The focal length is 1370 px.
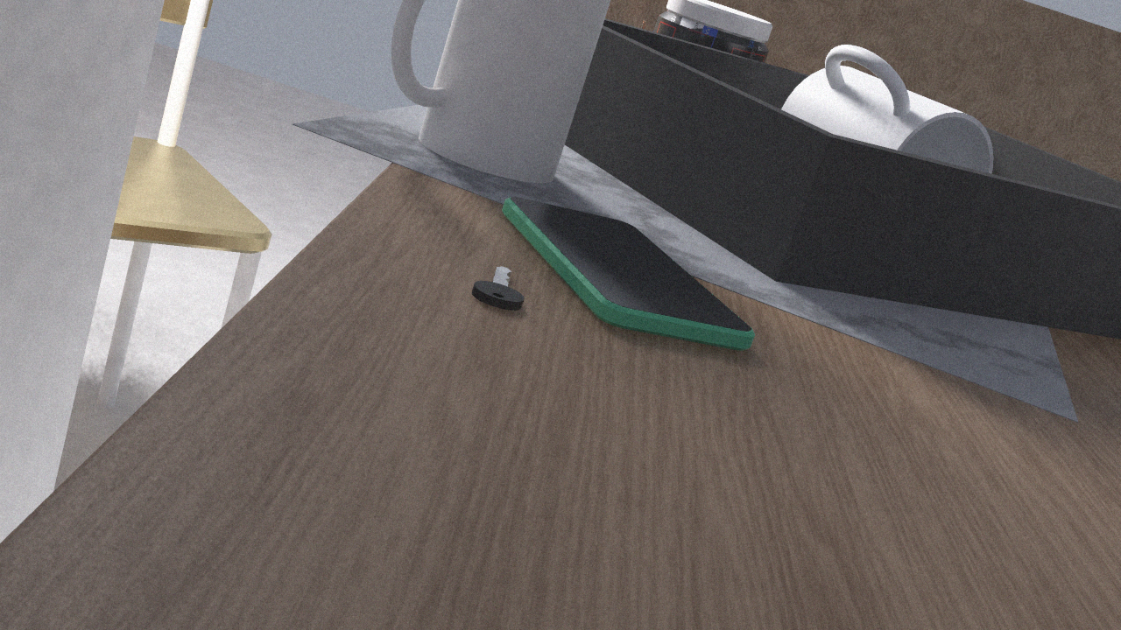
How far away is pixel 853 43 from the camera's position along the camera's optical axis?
1326 millimetres

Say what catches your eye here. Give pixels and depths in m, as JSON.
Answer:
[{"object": "key", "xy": [498, 291], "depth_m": 0.497}]

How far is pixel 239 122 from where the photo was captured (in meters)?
4.524

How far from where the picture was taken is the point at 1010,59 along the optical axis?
1.322 meters

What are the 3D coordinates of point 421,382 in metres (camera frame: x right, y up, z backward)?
(-0.040, -0.020, -0.399)

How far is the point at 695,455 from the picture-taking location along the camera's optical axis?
1.353ft

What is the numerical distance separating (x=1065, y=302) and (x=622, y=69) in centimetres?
28.8

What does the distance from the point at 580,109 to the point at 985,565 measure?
1.632 feet

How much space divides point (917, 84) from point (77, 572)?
1.196m

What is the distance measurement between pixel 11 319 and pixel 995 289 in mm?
753

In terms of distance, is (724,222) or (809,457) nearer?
(809,457)

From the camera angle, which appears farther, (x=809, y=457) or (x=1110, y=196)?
(x=1110, y=196)

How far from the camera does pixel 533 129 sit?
70.0 centimetres

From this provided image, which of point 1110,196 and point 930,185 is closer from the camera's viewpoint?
point 930,185

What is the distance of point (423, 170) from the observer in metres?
0.662

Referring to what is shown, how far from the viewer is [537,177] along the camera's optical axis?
2.345 ft

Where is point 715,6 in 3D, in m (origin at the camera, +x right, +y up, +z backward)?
(0.113, 0.226, -1.003)

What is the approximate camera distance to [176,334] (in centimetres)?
266.0
